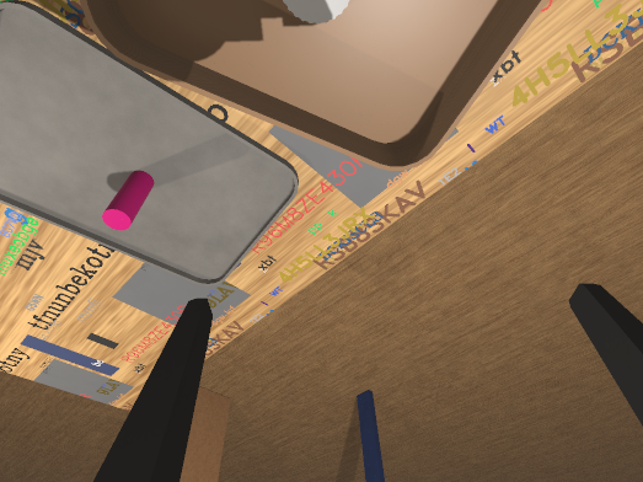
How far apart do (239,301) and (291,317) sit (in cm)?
110.4

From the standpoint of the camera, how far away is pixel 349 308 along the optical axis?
1.578m

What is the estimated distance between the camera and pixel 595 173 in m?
1.170

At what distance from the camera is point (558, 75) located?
1.100 feet

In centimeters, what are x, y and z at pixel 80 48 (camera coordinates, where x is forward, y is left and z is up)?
(30.7, 20.1, 16.1)

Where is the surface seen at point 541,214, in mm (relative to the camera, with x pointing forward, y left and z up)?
(1273, -757, 92)

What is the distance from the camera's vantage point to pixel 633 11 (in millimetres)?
302

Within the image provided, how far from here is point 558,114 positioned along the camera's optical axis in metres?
1.036

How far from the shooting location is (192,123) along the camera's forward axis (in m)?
0.353

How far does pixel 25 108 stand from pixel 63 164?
0.059 m

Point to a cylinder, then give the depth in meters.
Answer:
(128, 201), 0.349 meters

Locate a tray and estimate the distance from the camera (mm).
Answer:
[358, 67], 323 mm

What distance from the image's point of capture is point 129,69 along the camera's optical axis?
312 millimetres

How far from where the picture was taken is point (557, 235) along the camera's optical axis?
1.339 m
